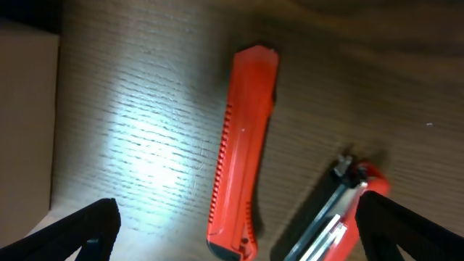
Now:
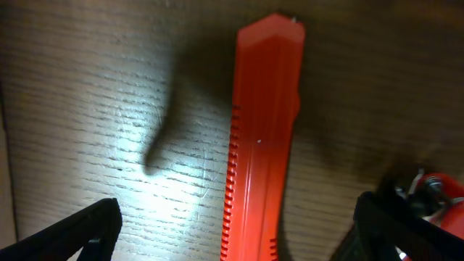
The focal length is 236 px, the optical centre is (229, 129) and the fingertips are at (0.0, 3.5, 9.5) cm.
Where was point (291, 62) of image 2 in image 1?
[267, 78]
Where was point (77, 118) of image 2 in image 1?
[112, 104]
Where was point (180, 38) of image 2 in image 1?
[193, 54]
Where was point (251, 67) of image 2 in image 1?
[241, 79]
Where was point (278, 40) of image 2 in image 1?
[260, 63]
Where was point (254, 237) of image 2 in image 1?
[235, 200]
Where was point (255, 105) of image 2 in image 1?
[242, 105]
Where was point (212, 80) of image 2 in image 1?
[213, 85]
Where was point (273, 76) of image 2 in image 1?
[255, 86]
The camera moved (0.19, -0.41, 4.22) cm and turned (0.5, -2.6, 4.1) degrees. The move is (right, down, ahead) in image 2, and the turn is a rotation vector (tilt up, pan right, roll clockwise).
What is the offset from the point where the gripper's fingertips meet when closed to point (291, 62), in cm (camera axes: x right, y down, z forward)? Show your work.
Match in image 1: (267, 78)
Lens distortion: small
Without the rotation = (267, 78) rotated by (-0.5, 2.6, -4.1) degrees = (274, 77)
Disparity in x = 274 − 291 = -17 px
Pixels from centre = 274 − 229 = 45 px
Depth = (focal length × move right − pixels from centre × move ahead) ÷ disparity = (236 × 0.19 − 45 × 4.22) ÷ (-17) = (44.84 − 189.9) ÷ (-17) = -145.06 ÷ (-17) = 8.5 cm
Right of the camera = (x − centre x) × depth ÷ focal length = (291 − 229) × 8.5 ÷ 236 = 2.2 cm
Down from the camera = (y − centre y) × depth ÷ focal length = (62 − 129) × 8.5 ÷ 236 = -2.4 cm
Offset = (right, down, depth) − fingertips = (2.2, -2.4, 8.5) − (0.0, 3.5, 9.5) = (2.2, -5.9, -1.0) cm
Would closing now pinch that exact spot? no
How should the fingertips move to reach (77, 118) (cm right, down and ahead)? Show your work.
Match in image 1: (112, 104)
Lens distortion: small
Without the rotation = (112, 104) rotated by (-0.5, 2.6, -4.1) degrees = (124, 114)
Disparity in x = 124 − 77 = 47 px
Pixels from centre = 124 − 229 = -105 px
Depth = (focal length × move right − pixels from centre × move ahead) ÷ disparity = (236 × 0.19 − (-105) × 4.22) ÷ 47 = (44.84 − (-443.1)) ÷ 47 = 487.94 ÷ 47 = 10.4 cm
Right of the camera = (x − centre x) × depth ÷ focal length = (77 − 229) × 10.4 ÷ 236 = -6.7 cm
Down from the camera = (y − centre y) × depth ÷ focal length = (118 − 129) × 10.4 ÷ 236 = -0.5 cm
Offset = (right, down, depth) − fingertips = (-6.7, -0.5, 10.4) − (0.0, 3.5, 9.5) = (-6.7, -4.0, 0.9) cm
Would closing now pinch that exact spot? no
